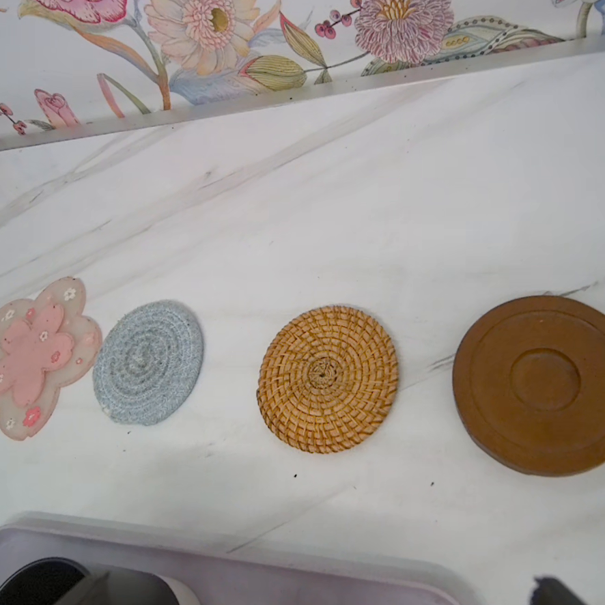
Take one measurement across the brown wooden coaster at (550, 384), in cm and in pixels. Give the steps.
True span ≈ 10.8 cm
Edges: (549, 296), (549, 475)
Span in the image = 475 − 296 = 179 px
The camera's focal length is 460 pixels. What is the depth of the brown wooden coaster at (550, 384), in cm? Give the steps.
Distance = focal length × true span / span in the image = 460 × 10.8 / 179 = 27.8 cm
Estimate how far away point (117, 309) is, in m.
0.433
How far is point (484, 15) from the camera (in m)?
0.413
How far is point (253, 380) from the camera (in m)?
0.359
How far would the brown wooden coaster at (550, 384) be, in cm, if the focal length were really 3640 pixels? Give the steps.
Distance = focal length × true span / span in the image = 3640 × 10.8 / 179 = 219.6 cm
